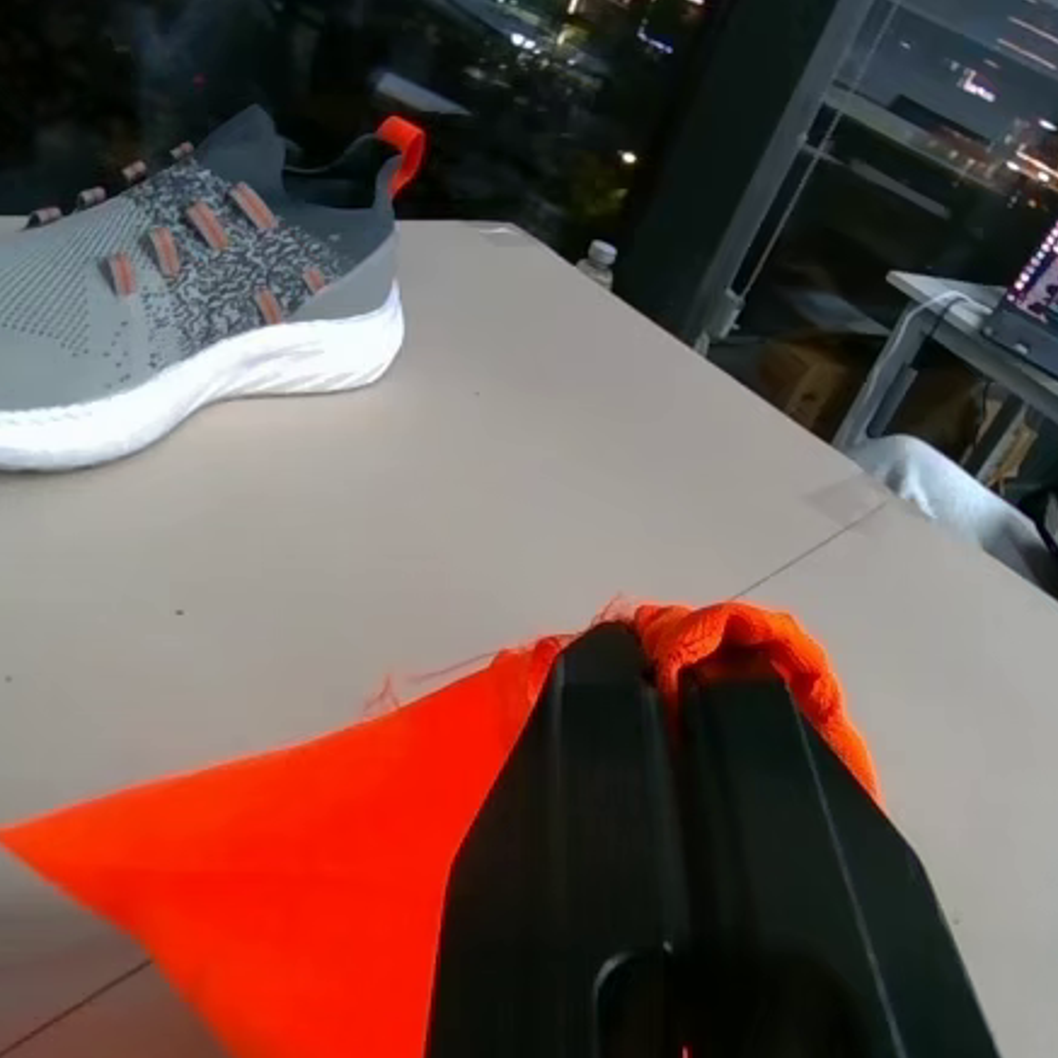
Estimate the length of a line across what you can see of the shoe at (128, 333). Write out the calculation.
True size: about 8.5 cm
Edges: (92, 209), (159, 437)
Size in the image = sqrt((159 - 92)^2 + (437 - 209)^2) = 238 px
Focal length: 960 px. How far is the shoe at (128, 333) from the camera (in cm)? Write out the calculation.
Distance from the camera = focal length * true size / size in the image = 960 * 8.5 / 238 = 34.3 cm
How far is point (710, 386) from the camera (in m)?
0.676
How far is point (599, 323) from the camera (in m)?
0.685
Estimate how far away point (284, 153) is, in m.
0.381
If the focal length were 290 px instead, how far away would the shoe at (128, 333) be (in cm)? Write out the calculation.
Distance from the camera = focal length * true size / size in the image = 290 * 8.5 / 238 = 10.4 cm
